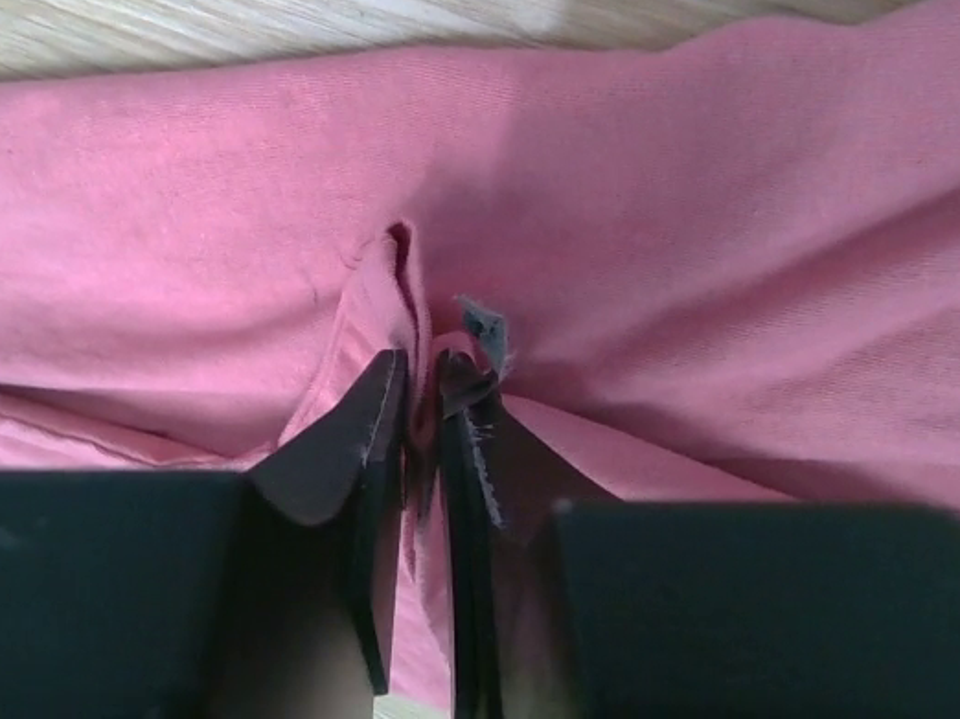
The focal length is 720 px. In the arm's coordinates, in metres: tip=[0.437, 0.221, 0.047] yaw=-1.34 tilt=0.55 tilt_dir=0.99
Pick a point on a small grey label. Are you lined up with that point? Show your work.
Small grey label: at (482, 328)
Where the gripper would land: (453, 321)
Offset right in the image ≈ 0.008 m
Offset up in the image ≈ 0.001 m
Image right, in the arm's axes = (cos(yaw), sin(yaw)) = (cos(-1.34), sin(-1.34)) = (0.229, -0.973)
Image up, in the arm's axes = (-sin(yaw), cos(yaw)) = (0.973, 0.229)
Move = offset right × image right + offset up × image up = 0.008 × (0.229, -0.973) + 0.001 × (0.973, 0.229) = (0.003, -0.008) m
Target = tip + move = (0.437, 0.221) + (0.003, -0.008) = (0.440, 0.213) m
Distance to move = √(0.003² + (-0.008)²) = 0.009 m
Lined up (within 0.02 m)? 0.009 < 0.02, so yes
